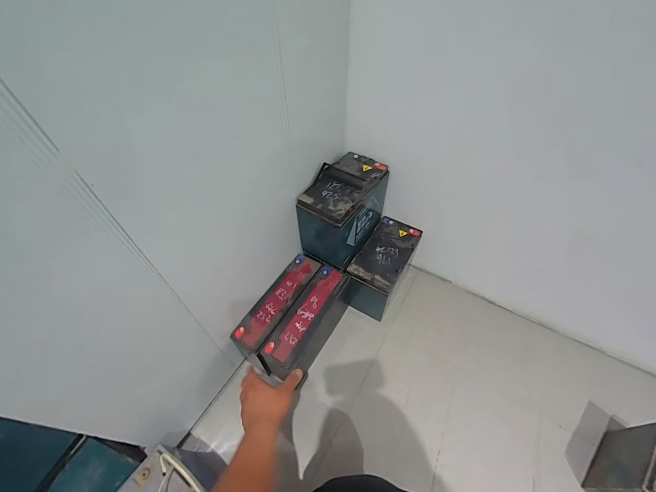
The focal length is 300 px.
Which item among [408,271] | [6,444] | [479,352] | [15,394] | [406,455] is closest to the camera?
[15,394]

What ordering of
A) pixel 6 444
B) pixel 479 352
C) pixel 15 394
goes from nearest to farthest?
pixel 15 394 → pixel 6 444 → pixel 479 352

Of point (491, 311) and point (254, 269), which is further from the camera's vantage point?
point (491, 311)

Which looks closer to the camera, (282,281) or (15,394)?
(15,394)

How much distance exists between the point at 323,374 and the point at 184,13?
0.796 m

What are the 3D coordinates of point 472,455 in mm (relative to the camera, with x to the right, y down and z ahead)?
(326, 472, 674)

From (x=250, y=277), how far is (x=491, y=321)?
0.683 m

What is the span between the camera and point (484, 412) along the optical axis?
72.3 cm

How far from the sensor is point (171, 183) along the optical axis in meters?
0.556

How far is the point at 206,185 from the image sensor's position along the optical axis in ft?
1.999

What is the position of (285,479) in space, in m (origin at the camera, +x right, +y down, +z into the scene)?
(-0.090, 0.495, 0.633)

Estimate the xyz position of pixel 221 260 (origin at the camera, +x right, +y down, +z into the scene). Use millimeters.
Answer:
(-232, 32, 654)

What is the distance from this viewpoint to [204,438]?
0.691 m

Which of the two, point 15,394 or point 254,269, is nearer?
point 15,394

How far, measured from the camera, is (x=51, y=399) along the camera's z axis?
14.89 inches

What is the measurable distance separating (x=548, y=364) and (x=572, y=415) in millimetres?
117

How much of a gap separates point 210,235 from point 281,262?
0.186 meters

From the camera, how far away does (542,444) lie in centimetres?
67.7

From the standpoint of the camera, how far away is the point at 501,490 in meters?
0.635

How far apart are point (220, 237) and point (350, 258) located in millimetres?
324

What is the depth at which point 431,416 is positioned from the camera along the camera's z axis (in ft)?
2.337

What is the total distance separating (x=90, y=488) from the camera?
1.837 ft

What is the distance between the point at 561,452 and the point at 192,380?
2.686 ft
